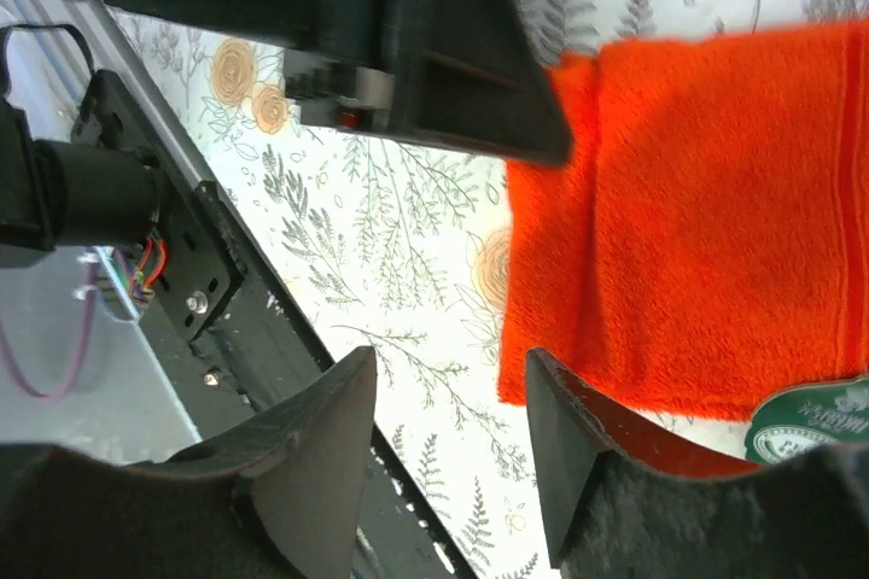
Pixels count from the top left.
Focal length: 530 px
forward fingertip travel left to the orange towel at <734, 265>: 3.7 centimeters.
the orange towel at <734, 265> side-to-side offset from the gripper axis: Right by 9.5 centimeters.
